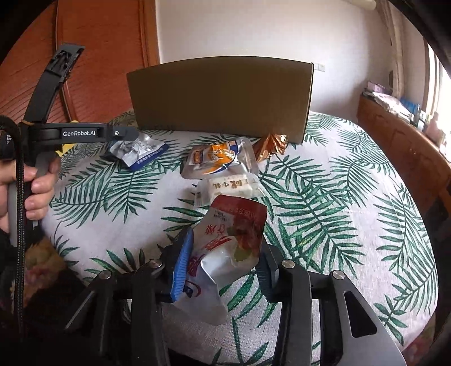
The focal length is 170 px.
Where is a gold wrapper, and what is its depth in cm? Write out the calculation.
Pixel: (270, 146)
Edges: (267, 135), (273, 154)
Apparent size = sqrt((273 - 267)^2 + (154 - 135)^2) = 20 px
Actual size ≈ 2.3 cm
Distance from the camera = focal length * actual size / apparent size = 170 * 2.3 / 20 = 19.5 cm
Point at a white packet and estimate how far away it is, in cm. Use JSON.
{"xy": [228, 185], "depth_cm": 15.2}
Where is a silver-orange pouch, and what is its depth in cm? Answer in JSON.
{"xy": [220, 160], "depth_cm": 19.0}
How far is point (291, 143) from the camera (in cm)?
23.8
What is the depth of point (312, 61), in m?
1.34
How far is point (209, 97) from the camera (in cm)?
22.7
